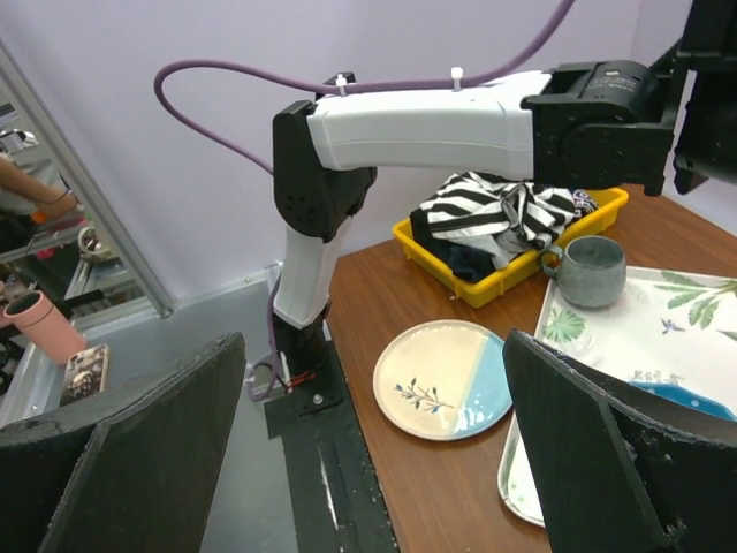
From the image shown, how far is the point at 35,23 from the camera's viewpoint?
60.8 centimetres

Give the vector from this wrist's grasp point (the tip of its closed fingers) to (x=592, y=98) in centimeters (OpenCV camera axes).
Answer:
(12.0, -12.0, 9.8)

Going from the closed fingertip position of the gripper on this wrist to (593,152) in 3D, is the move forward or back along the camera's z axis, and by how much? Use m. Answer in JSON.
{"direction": "forward", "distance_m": 0.108}

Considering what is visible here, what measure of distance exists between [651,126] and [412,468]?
0.474 meters

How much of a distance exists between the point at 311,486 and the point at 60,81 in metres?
0.674

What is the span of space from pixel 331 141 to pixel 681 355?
555 mm

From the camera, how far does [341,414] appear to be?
0.648m

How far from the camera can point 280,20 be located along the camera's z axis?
0.687 meters

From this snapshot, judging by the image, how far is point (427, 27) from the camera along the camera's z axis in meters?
0.754

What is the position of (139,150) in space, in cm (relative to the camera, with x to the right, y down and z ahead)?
(-39.0, -21.8, 73.7)

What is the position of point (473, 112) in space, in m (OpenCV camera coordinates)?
(0.062, -0.109, 0.289)

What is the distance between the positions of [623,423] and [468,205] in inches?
28.00

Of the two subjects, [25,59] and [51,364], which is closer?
[25,59]

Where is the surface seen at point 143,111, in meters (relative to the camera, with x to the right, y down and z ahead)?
(-0.368, -0.271, 0.705)

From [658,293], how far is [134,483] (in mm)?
781

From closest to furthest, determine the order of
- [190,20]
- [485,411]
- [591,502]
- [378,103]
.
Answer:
[591,502] → [378,103] → [485,411] → [190,20]

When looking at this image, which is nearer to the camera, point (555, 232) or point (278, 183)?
point (278, 183)

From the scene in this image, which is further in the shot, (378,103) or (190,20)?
(190,20)

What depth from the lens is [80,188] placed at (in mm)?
725

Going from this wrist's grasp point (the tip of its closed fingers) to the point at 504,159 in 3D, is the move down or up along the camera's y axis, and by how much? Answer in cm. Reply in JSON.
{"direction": "up", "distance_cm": 9.9}

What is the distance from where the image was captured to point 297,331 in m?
0.632

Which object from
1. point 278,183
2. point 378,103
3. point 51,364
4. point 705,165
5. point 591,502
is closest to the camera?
point 591,502

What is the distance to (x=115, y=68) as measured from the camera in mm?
662

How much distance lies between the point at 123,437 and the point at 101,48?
75.9cm

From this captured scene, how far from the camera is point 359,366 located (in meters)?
0.714

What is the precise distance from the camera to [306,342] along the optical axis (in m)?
0.675

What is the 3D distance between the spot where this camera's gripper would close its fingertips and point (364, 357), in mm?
585
